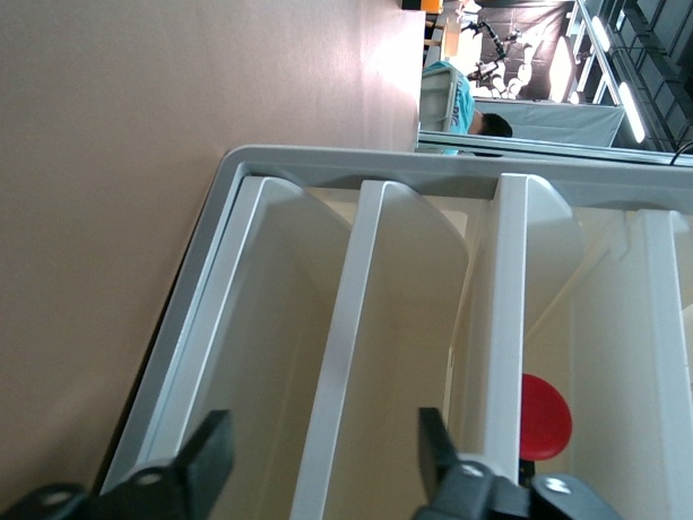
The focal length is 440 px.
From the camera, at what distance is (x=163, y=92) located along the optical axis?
0.19m

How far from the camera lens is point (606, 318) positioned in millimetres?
221

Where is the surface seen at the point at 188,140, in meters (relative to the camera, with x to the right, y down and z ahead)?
(-0.076, -0.057, 0.211)

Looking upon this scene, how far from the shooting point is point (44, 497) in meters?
0.10

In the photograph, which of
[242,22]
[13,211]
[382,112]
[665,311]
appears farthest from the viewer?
[382,112]

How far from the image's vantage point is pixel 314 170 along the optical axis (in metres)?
0.24

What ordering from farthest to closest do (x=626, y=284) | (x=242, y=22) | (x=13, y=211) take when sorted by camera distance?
(x=242, y=22), (x=626, y=284), (x=13, y=211)

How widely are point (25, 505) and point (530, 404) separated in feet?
0.58

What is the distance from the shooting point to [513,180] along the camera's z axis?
20.2 centimetres

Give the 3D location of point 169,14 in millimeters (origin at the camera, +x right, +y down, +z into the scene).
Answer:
(-75, -104, 185)

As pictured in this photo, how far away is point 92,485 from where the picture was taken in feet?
0.58

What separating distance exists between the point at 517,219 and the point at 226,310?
143 mm

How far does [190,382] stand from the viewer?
7.78 inches

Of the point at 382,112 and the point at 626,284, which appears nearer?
the point at 626,284

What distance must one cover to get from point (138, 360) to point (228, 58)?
16.2 centimetres

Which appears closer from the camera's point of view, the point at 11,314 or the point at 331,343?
the point at 11,314

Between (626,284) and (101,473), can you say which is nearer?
(101,473)

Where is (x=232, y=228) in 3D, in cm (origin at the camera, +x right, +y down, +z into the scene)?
(-5.9, -1.6, 22.9)

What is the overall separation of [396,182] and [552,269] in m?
0.11

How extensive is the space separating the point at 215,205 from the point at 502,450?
0.576ft

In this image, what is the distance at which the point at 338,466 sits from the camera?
0.18 m

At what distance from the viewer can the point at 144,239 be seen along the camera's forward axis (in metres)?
0.19

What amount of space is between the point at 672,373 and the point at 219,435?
174mm
